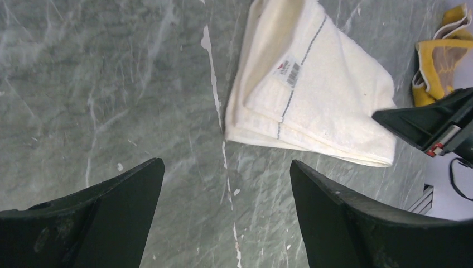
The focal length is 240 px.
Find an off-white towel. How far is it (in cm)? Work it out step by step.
Pixel: (312, 86)
Edge pixels: (307, 150), (330, 19)
Apparent size = √((330 − 307)² + (150 − 19)²) = 133 px
Actual size ≈ 15.7 cm
Depth = focal length × actual size / apparent size = 240 × 15.7 / 133 = 28.3 cm
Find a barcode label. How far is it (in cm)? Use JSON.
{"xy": [288, 70], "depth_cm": 26.3}
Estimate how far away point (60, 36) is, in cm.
16.4
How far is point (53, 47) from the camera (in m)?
0.163
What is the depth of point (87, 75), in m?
0.176
